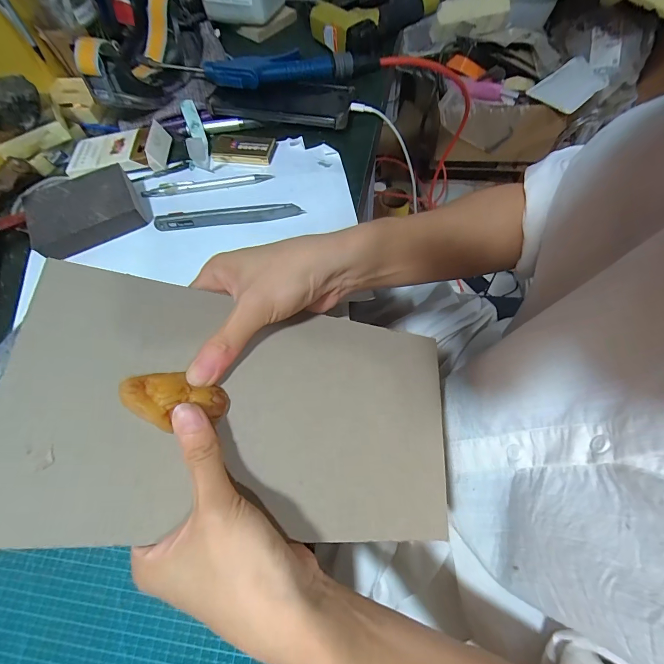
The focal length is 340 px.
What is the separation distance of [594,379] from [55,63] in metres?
0.692

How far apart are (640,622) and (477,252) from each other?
0.780 ft

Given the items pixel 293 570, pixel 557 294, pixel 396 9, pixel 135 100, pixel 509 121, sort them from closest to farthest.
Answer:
pixel 293 570 → pixel 557 294 → pixel 135 100 → pixel 396 9 → pixel 509 121

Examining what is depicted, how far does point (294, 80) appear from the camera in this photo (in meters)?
0.412

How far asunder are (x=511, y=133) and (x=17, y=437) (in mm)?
1273

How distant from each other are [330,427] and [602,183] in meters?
0.244

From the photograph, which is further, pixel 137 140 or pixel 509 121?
pixel 509 121

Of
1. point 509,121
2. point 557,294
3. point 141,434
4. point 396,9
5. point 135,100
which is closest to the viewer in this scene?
point 141,434

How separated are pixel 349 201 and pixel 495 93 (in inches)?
35.30

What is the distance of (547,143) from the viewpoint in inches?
41.52

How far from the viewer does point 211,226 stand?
345 millimetres

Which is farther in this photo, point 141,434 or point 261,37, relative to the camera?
point 261,37

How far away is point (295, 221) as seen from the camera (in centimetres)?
34.8

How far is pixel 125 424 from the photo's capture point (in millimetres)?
191

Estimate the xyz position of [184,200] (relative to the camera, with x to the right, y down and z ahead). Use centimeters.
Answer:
(-16.3, -14.5, 37.8)

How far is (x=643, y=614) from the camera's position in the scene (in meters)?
0.152

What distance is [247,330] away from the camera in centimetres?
21.0

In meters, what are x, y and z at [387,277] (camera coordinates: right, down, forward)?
(0.041, -0.041, 0.257)

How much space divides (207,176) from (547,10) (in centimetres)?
119.1

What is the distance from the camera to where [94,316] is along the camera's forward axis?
201 mm

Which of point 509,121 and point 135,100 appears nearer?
point 135,100

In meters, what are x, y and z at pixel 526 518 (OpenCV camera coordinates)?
(0.134, 0.129, 0.236)

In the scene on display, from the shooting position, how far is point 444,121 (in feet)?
3.201
